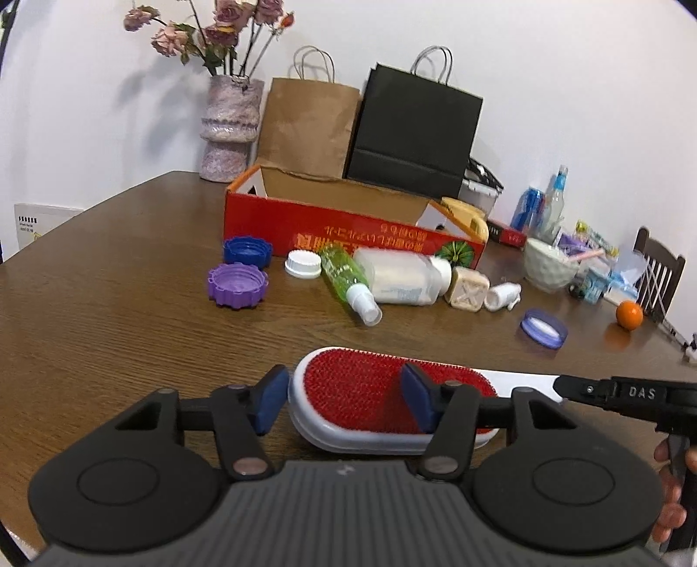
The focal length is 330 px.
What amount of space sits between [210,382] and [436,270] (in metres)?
0.263

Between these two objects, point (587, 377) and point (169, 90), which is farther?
point (169, 90)

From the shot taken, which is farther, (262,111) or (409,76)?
(262,111)

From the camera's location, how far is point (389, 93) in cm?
58.0

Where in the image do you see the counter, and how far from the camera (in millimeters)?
(130, 332), 221 millimeters

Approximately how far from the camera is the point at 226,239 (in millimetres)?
363

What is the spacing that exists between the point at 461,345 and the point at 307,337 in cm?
15.7

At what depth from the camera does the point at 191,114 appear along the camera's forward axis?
65.6cm

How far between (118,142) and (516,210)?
44.74 inches

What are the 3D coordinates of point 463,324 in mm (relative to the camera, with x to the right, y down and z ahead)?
(132, 37, 352)

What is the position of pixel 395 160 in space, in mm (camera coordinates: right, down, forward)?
(102, -276, 647)

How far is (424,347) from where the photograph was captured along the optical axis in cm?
29.9

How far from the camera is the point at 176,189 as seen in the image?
551mm

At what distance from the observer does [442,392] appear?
106 millimetres

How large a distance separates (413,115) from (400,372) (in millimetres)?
614

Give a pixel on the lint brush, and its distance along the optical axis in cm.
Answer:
(388, 395), 14.8 cm

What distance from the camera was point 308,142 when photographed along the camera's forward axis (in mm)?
653

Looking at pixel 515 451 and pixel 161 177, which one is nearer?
pixel 515 451

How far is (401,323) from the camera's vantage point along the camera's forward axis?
324 mm
